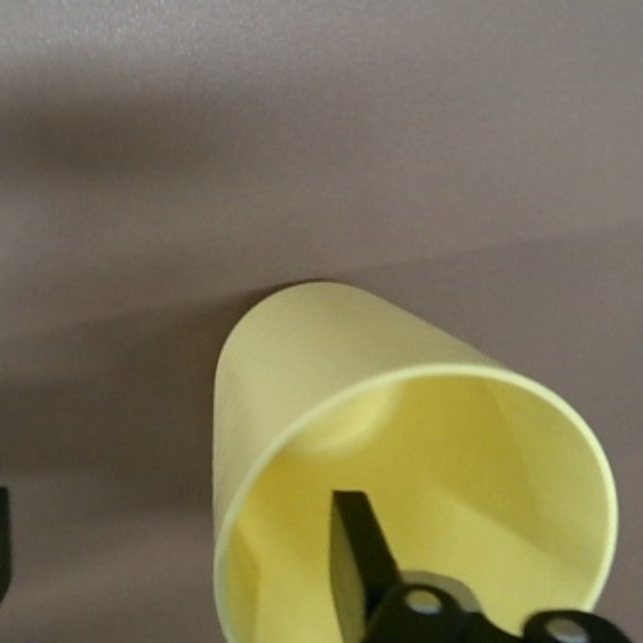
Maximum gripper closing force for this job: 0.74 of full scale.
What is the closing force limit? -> 0.74 of full scale
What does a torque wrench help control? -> How tightly a fastener is turned
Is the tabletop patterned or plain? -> Plain, with shadows across it
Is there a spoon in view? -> No, there isn't
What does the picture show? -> A yellow cup stands on a plain grayish-brown surface, with a black gripper finger reaching over its opening.
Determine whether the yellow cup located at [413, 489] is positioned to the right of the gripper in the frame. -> Yep
